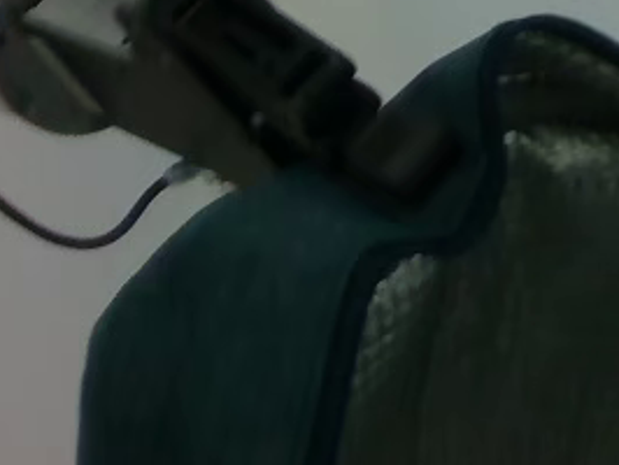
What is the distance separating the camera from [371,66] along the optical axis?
39.42 inches

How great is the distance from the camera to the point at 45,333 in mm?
1384

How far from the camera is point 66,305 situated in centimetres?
138.1

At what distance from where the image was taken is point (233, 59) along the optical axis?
31.1cm

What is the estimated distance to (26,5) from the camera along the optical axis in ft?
1.270

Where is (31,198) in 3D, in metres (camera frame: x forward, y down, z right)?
(1.354, -0.032, -0.255)

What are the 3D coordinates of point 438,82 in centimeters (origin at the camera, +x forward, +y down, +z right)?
(29.3, -3.1, 2.7)

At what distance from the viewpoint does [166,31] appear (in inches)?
12.33

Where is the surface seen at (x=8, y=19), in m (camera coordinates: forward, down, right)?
(0.388, -0.057, -0.079)

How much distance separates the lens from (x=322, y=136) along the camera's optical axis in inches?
11.82

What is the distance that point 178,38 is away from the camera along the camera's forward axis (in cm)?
31.4

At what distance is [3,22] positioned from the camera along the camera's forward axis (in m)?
0.387
